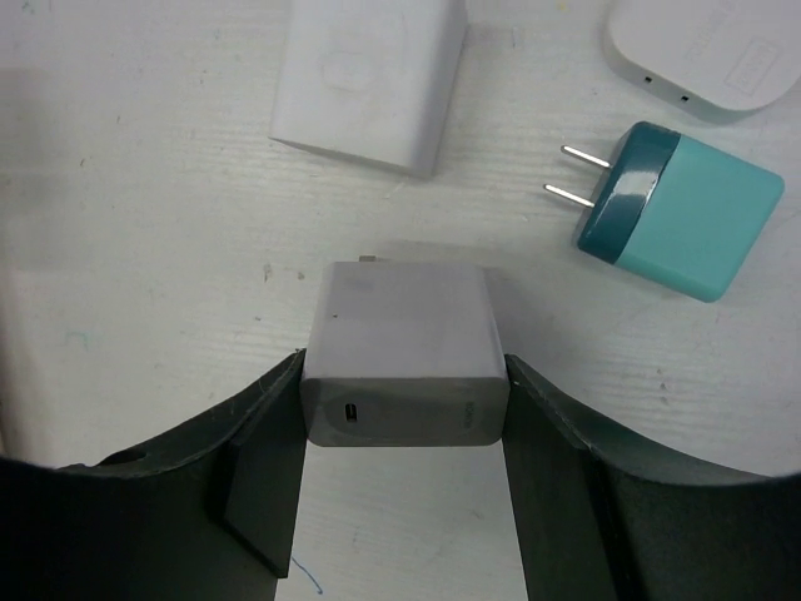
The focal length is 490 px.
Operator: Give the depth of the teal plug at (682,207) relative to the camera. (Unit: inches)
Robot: 5.4 in
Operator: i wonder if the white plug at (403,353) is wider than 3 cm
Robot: yes
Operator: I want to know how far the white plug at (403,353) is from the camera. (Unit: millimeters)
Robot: 134 mm
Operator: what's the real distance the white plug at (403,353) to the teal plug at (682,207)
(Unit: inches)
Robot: 3.5 in
